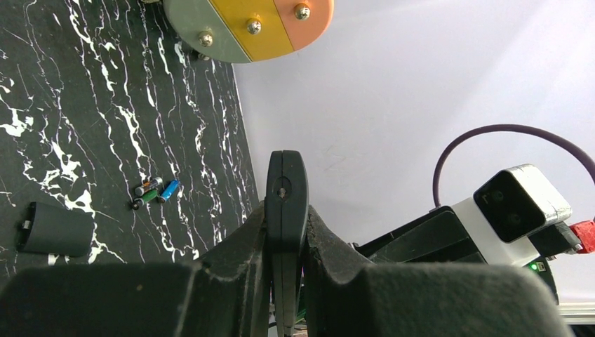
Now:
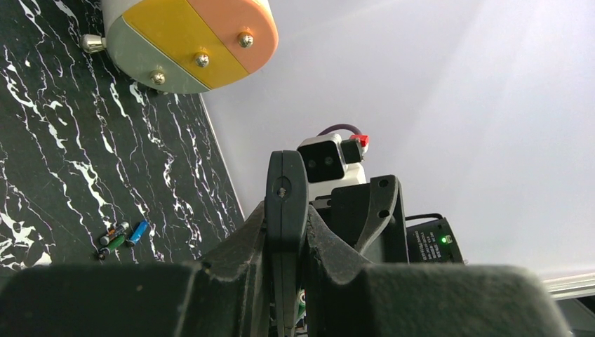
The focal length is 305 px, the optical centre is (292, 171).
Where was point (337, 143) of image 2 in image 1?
moved
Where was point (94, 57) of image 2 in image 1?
[147, 8]
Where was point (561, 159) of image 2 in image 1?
[589, 182]
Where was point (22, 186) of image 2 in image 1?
[73, 119]
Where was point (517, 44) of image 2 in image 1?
[563, 60]
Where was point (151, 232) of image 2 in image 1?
[179, 194]
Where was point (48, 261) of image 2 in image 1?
[89, 200]
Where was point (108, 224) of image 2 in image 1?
[143, 176]
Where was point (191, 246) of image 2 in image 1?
[212, 216]
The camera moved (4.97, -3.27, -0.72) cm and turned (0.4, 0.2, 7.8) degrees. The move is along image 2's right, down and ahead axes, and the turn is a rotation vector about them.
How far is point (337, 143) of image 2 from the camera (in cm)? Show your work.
Same point in image 1: it moved, so can't triangulate
Estimated depth ≈ 28.7 cm
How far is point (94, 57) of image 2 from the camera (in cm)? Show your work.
Same point in image 1: (147, 8)
Lens distortion: small
Corrected for the turn = (147, 8) rotated by (-0.4, -0.2, -7.8) degrees = (126, 32)
Shift in x = 126 - 94 = 32 px
Pixels from centre = 126 - 292 = -166 px
Depth = (focal length × move right - pixels from centre × move ahead) / shift = (305 × 4.97 - (-166) × (-0.72)) / 32 = (1515.85 - 119.52) / 32 = 1396.33 / 32 = 43.6 cm
